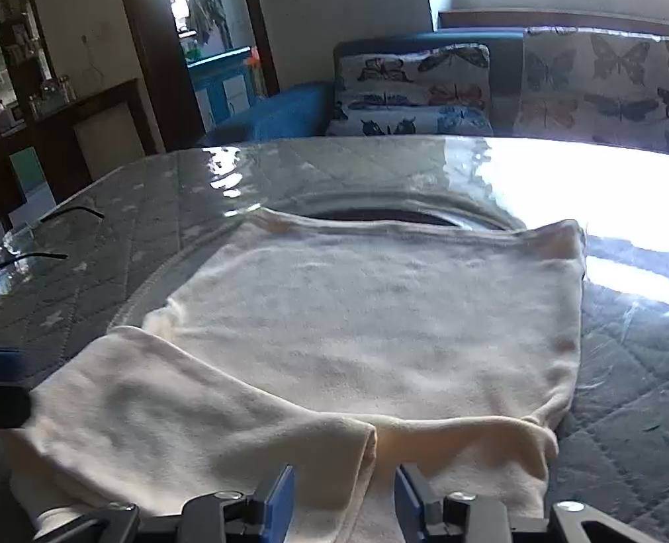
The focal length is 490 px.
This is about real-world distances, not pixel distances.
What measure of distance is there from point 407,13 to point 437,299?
76.01 inches

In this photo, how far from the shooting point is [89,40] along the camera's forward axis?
249.9cm

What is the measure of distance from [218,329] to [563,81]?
164.6 centimetres

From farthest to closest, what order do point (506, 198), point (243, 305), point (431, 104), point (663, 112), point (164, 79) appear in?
point (164, 79)
point (431, 104)
point (663, 112)
point (506, 198)
point (243, 305)

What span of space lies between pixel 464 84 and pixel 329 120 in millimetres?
547

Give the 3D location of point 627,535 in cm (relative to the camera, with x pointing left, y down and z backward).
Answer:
(-5.1, 4.3, -6.4)

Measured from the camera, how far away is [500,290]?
0.980 ft

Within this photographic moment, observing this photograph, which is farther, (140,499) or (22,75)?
(22,75)

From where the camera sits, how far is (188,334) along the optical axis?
1.044 ft

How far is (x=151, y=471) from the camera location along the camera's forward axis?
7.79 inches

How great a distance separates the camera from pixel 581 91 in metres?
1.482

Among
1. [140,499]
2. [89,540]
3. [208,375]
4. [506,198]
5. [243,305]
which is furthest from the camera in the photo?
[506,198]

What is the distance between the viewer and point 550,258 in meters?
0.310

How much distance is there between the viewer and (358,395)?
0.240m

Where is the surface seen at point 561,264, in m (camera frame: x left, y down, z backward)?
(-0.146, -0.008, -0.296)

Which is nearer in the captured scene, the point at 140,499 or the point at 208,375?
the point at 140,499

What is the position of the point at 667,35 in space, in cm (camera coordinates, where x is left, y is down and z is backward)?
(-143.6, -113.2, -163.6)

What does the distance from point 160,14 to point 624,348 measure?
2.951m

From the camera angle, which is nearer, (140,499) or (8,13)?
(140,499)

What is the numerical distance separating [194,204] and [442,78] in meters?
1.433

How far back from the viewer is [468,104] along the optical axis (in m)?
1.696

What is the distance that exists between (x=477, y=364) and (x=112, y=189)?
0.667 metres

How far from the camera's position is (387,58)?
178.9 cm
